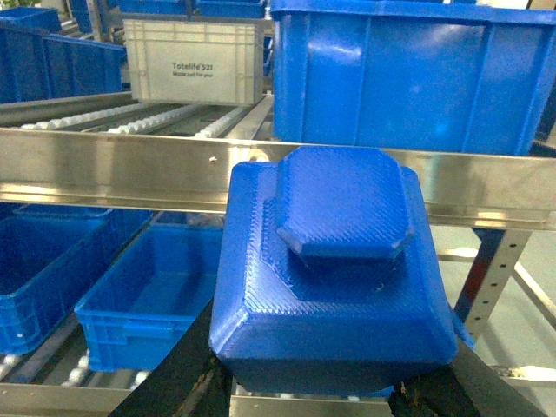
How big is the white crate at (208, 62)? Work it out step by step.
True size ~ 37.6 cm
Endpoints: (129, 60), (262, 65)
Size in the image = sqrt((262 - 129)**2 + (65 - 60)**2) = 133 px
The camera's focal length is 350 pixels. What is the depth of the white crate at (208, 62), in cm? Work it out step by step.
Depth = focal length * true size / size in the image = 350 * 37.6 / 133 = 98.9 cm
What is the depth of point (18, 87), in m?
0.767
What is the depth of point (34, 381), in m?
0.735
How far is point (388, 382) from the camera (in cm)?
7.5
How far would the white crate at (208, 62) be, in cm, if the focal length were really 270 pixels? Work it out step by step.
Depth = focal length * true size / size in the image = 270 * 37.6 / 133 = 76.3 cm
